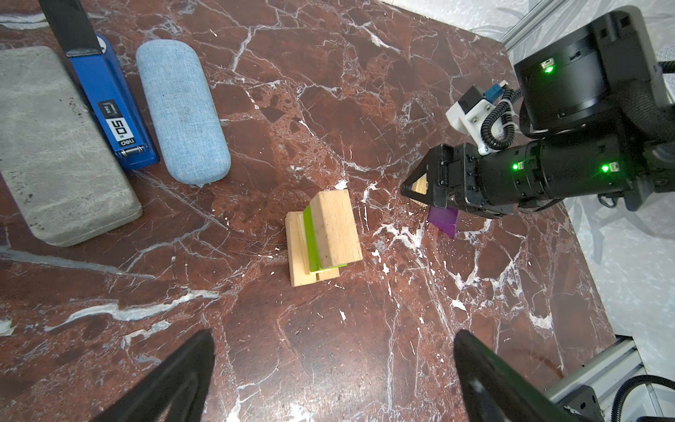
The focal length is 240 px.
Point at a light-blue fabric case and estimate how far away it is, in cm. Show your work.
Pixel: (183, 109)
Edges: (160, 39), (205, 183)
Apparent size = sqrt((205 - 160)^2 + (183 - 39)^2) = 151 px
Actual size ≈ 15.7 cm
Distance = focal length * actual size / apparent size = 240 * 15.7 / 151 = 25.0 cm
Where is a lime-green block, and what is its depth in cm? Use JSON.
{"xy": [310, 237], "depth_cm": 23.4}
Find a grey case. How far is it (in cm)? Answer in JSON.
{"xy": [55, 145], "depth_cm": 19.8}
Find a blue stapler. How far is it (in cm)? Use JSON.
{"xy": [109, 109], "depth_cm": 21.4}
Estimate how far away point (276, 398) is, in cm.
24.0
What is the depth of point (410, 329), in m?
0.316
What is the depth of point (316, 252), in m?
0.221
